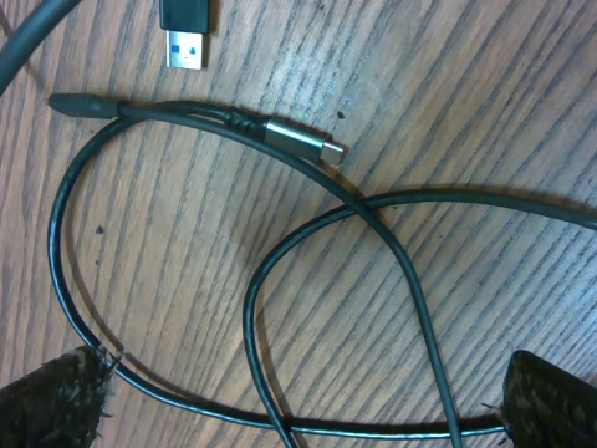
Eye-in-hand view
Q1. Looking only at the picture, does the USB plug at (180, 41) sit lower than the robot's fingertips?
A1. no

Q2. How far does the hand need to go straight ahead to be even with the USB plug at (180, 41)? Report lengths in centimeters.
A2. 8.4 cm

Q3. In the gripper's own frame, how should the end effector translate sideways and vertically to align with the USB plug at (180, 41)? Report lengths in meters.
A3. 0.047 m to the left and 0.070 m up

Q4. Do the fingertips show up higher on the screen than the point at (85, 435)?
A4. yes

